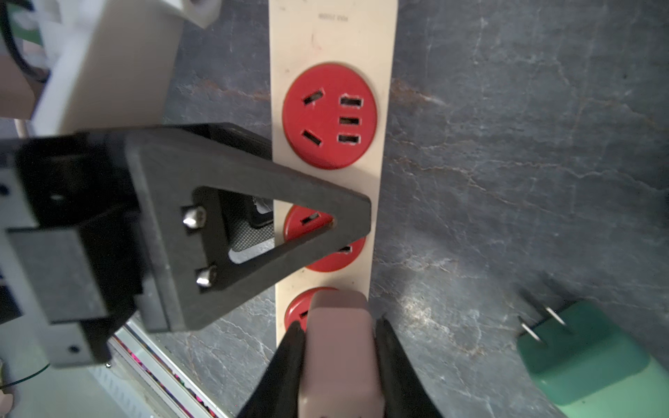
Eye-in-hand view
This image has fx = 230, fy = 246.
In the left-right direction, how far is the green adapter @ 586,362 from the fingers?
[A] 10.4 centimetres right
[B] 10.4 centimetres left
A
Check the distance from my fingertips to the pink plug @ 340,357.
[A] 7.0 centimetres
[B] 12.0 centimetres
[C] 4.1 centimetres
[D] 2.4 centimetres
D
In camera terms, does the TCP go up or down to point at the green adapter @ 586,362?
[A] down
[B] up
A
